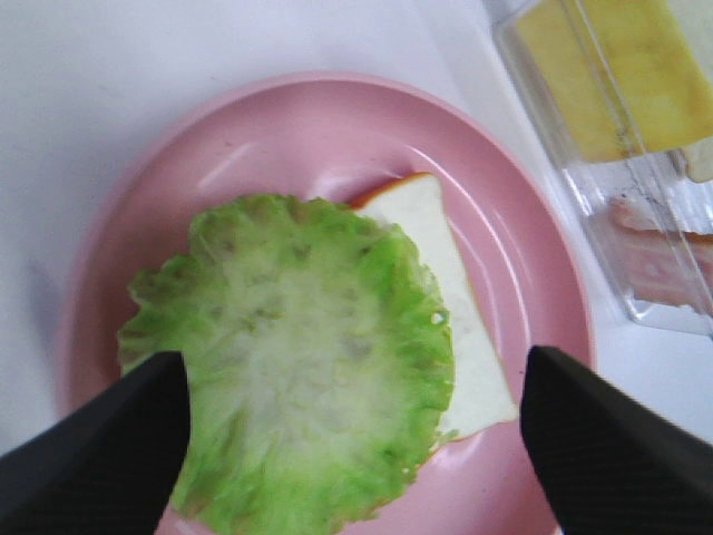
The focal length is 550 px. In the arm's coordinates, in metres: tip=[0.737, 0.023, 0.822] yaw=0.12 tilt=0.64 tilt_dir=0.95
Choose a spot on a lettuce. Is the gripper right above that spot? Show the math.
Lettuce: pixel (296, 379)
Going straight down, the gripper lands at: (261, 356)
Offset right in the picture ≈ 0.013 m
Offset up in the picture ≈ -0.009 m
Picture right, in the arm's axes = (cos(yaw), sin(yaw)) = (cos(0.12), sin(0.12)) = (0.993, 0.120)
Picture up, in the arm's axes = (-sin(yaw), cos(yaw)) = (-0.120, 0.993)
Move = offset right × picture right + offset up × picture up = 0.013 × (0.993, 0.120) + (-0.009) × (-0.120, 0.993) = (0.014, -0.007) m
Target = tip + move = (0.737, 0.023) + (0.014, -0.007) = (0.751, 0.016) m
Distance to move = √(0.014² + (-0.007)²) = 0.016 m
Lined up (within 0.02 m)? 0.016 < 0.02, so yes
